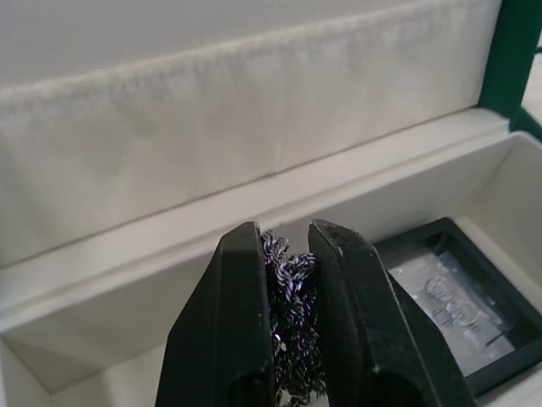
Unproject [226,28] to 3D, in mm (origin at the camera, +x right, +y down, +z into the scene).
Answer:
(-12, -49, 119)

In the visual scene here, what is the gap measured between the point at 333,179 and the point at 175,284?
70 mm

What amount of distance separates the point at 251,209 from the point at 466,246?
0.354 ft

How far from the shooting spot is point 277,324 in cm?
8.4

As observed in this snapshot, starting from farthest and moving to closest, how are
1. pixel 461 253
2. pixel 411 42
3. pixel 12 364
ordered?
pixel 461 253
pixel 411 42
pixel 12 364

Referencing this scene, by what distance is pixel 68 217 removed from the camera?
13.2 centimetres

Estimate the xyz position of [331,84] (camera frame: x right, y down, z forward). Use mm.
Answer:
(21, -41, 152)

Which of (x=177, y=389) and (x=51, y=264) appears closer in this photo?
(x=177, y=389)

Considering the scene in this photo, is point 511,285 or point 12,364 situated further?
point 511,285

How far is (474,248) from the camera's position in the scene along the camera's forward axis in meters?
0.202

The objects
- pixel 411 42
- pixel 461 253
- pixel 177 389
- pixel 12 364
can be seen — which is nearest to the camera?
pixel 177 389

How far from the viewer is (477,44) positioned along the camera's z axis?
182mm

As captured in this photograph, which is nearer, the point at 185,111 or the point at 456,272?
the point at 185,111

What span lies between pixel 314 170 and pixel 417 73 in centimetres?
5.5

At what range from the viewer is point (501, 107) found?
0.202 meters

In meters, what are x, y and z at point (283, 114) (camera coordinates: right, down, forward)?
(0.004, -0.030, 0.149)

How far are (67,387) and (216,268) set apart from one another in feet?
0.386

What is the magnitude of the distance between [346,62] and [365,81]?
1.4 cm

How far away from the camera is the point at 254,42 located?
128 mm

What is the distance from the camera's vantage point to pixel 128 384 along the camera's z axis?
160 mm

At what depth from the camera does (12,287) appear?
126 mm

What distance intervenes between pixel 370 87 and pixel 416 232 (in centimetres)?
7.4

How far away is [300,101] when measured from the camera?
150 millimetres
